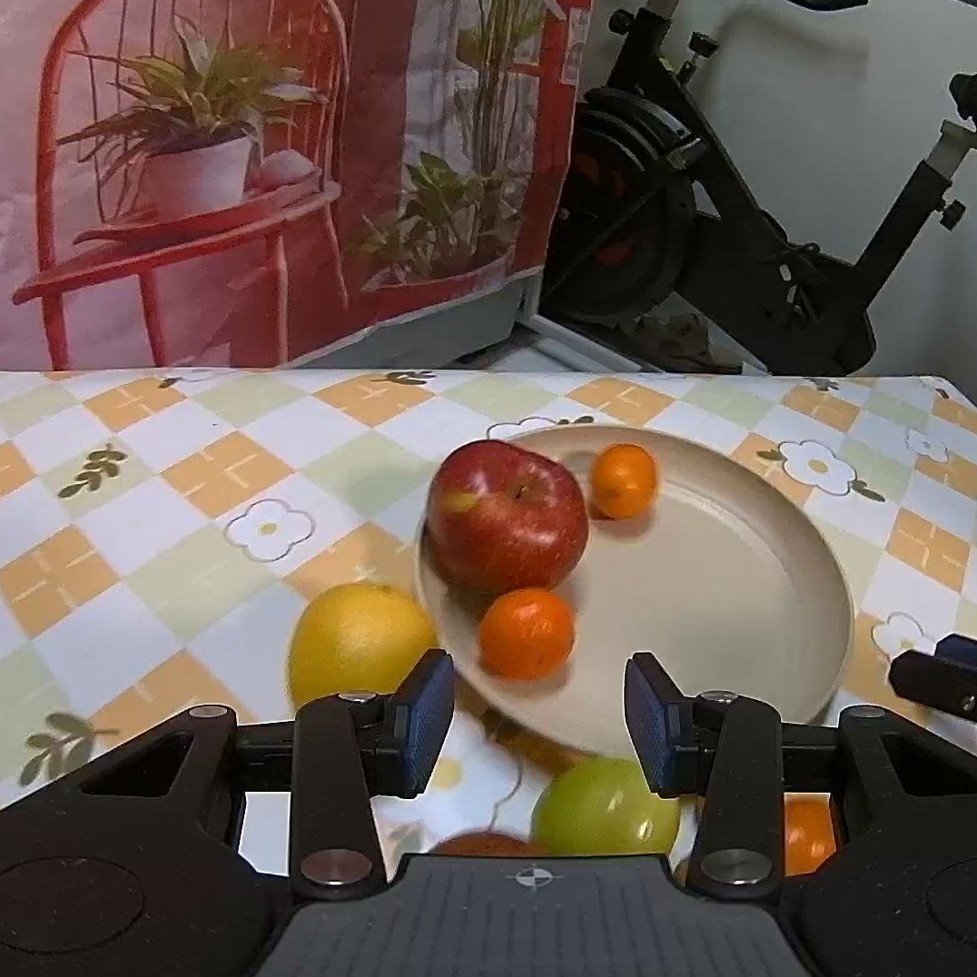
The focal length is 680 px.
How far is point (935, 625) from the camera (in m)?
0.314
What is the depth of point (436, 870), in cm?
6.1
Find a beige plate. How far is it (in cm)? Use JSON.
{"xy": [723, 583], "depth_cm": 31.6}
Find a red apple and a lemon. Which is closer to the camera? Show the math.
Red apple: pixel (506, 513), depth ~ 25.8 cm
Lemon: pixel (360, 636), depth ~ 21.0 cm
Depths: 21.0 < 25.8
Closer: lemon
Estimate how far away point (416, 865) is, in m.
0.062
